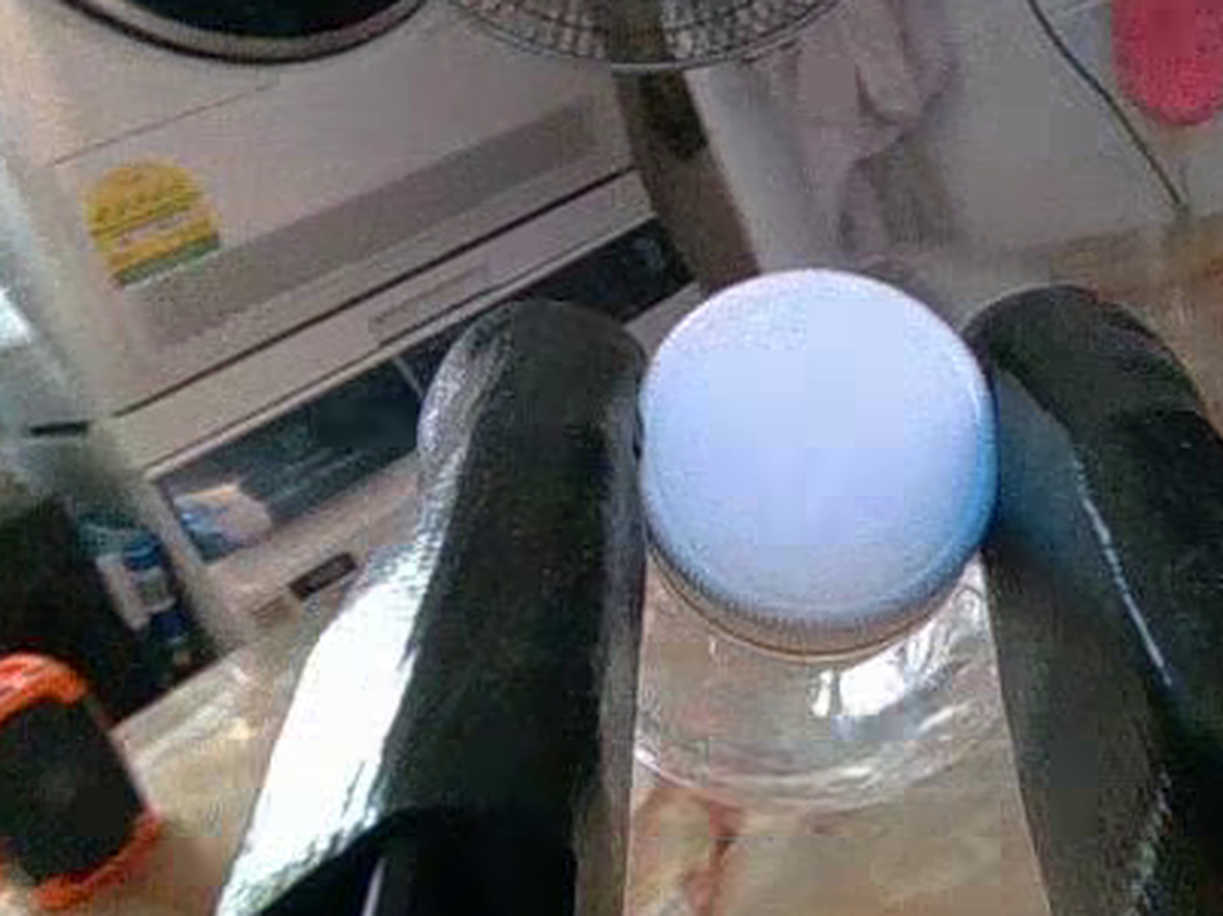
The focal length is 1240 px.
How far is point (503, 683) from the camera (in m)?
0.059
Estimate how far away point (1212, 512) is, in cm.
6.8
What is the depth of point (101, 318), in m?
0.903
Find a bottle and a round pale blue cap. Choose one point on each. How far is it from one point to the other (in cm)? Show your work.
Bottle: pixel (813, 409), depth ~ 8.9 cm
Round pale blue cap: pixel (819, 476), depth ~ 8.7 cm
Offset across the image ~ 0.5 cm
Depth offset = 8.9 - 8.7 = 0.2 cm
Distance = sqrt(offset across the image**2 + depth offset**2) = sqrt(0.5**2 + 0.2**2) = 0.5 cm
